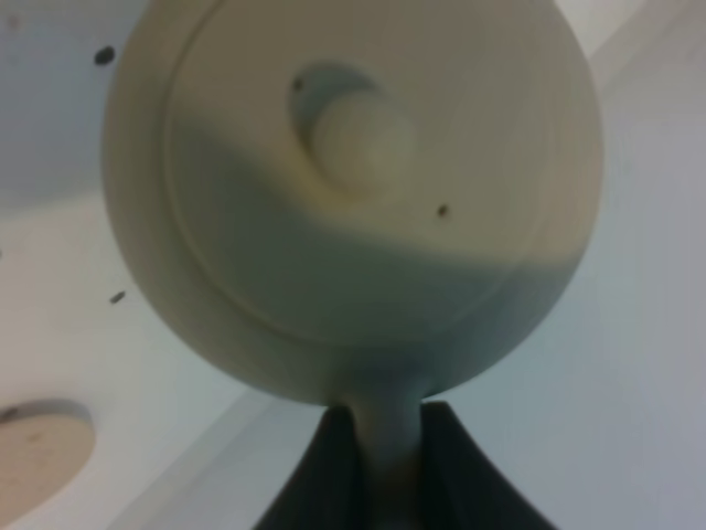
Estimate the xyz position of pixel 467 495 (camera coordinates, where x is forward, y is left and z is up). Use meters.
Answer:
(0.085, -0.014, -0.029)

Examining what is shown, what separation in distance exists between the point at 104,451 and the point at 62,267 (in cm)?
19.3

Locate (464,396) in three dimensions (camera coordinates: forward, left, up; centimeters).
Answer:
(45.7, -7.4, -8.8)

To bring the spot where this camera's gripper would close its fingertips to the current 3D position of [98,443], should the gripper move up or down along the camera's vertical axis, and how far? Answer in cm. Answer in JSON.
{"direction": "down", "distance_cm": 7.4}

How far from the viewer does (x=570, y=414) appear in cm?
42.8

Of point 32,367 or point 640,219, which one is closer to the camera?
point 32,367

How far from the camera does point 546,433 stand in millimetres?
433

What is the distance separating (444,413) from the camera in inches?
4.35

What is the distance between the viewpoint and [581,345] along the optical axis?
16.97 inches

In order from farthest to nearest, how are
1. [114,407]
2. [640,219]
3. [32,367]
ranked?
[640,219] > [114,407] > [32,367]

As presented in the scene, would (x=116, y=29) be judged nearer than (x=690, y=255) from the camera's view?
Yes

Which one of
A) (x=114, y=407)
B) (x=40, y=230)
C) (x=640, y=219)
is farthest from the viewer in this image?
(x=640, y=219)

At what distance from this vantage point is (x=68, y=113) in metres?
0.210

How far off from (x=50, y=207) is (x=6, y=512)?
21.1 cm

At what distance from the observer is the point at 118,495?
484 mm

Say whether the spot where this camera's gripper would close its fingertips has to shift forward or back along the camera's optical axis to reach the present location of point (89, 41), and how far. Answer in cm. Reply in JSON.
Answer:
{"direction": "forward", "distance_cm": 7.6}

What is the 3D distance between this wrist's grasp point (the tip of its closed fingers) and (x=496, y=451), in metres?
0.348

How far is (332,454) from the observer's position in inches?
3.81

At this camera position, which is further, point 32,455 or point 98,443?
point 98,443

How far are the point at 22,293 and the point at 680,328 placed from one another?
1.171ft

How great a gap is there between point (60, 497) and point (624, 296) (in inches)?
14.78

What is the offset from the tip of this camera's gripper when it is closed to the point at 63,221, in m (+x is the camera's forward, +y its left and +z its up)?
(0.124, 0.108, 0.046)

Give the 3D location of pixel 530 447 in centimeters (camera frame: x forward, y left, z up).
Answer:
(43.6, -11.2, -11.7)

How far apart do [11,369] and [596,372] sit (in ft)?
1.077

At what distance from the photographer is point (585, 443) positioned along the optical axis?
422mm

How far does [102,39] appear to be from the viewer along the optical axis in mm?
199
